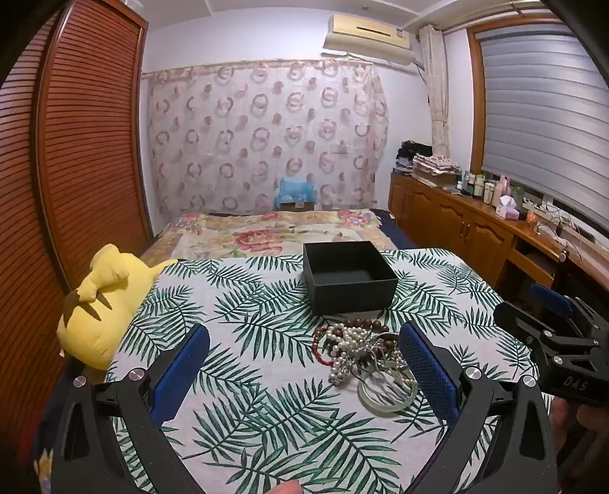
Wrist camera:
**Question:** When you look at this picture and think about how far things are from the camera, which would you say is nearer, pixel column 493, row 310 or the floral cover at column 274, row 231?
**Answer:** Pixel column 493, row 310

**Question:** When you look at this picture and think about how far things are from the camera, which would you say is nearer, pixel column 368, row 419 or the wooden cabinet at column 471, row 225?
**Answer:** Pixel column 368, row 419

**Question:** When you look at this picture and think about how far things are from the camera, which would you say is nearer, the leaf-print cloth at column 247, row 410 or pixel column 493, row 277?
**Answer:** The leaf-print cloth at column 247, row 410

